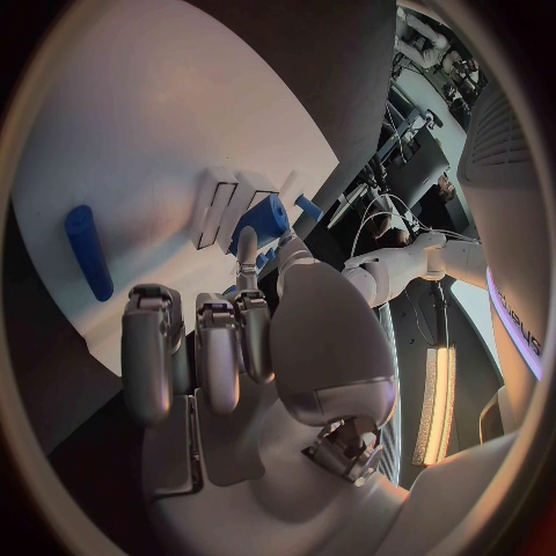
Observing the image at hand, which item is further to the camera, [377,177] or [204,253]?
[377,177]

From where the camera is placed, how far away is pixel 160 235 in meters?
0.09

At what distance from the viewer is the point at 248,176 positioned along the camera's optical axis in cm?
11.4

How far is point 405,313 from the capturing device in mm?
2093

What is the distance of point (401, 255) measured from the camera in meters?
0.33

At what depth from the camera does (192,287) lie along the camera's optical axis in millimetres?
193

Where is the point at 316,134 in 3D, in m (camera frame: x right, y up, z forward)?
(0.049, 0.129, 0.144)

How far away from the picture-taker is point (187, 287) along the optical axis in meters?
0.18

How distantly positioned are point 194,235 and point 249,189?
5.4 cm

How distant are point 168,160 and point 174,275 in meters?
0.10

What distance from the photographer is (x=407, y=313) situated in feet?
6.79

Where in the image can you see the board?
(138, 129)

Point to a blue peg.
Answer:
(88, 249)

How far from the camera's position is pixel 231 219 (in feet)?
0.41

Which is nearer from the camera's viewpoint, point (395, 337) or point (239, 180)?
point (239, 180)

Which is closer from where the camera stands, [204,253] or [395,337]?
[204,253]

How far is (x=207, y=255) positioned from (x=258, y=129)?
0.388 ft

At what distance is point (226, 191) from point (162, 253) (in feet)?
0.21

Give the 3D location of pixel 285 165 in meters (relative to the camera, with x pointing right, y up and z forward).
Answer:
(0.013, 0.096, 0.149)
